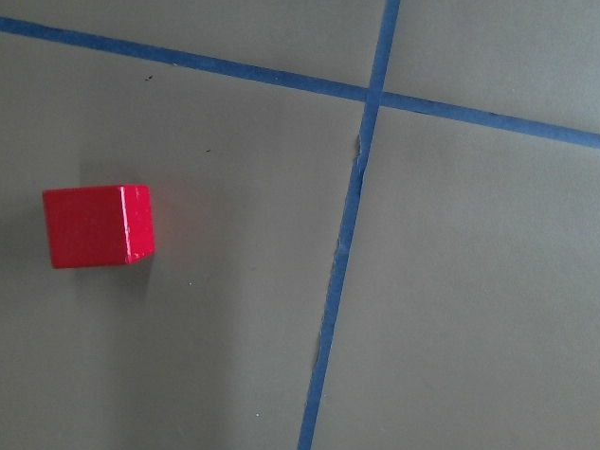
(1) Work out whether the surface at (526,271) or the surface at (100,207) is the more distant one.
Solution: The surface at (526,271).
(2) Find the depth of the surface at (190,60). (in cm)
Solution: 31.3 centimetres.
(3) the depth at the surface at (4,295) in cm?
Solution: 32.3 centimetres.
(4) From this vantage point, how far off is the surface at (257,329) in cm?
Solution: 33.1 centimetres.
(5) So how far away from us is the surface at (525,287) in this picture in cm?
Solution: 33.6 centimetres.
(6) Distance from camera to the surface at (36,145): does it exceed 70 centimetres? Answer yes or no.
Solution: No.
